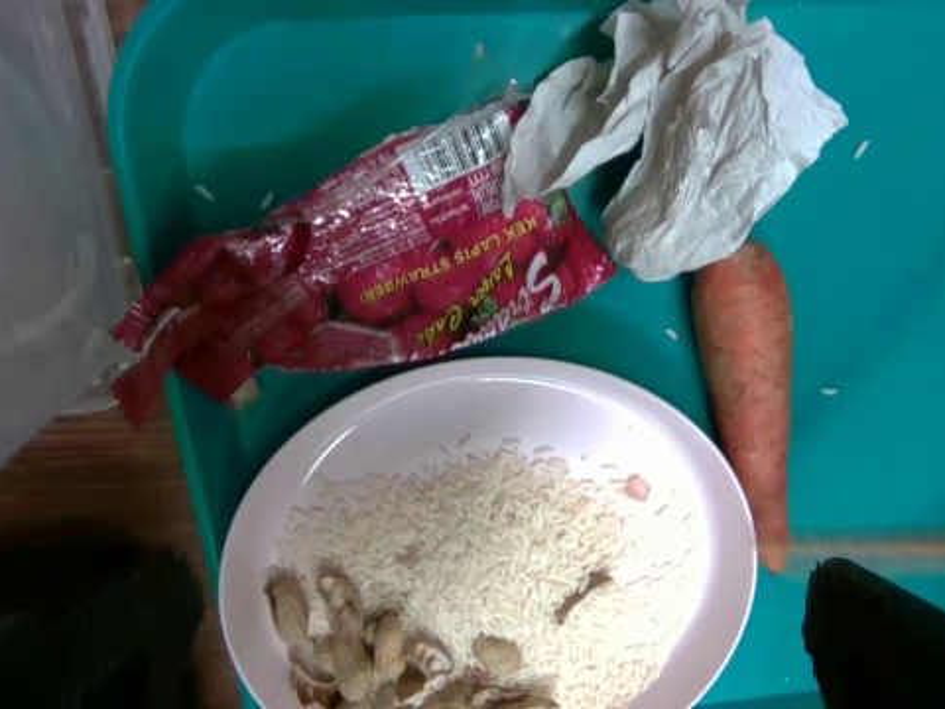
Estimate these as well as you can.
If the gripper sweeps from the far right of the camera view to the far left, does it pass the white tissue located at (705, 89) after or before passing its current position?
Before.

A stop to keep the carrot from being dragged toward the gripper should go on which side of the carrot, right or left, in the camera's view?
Left.

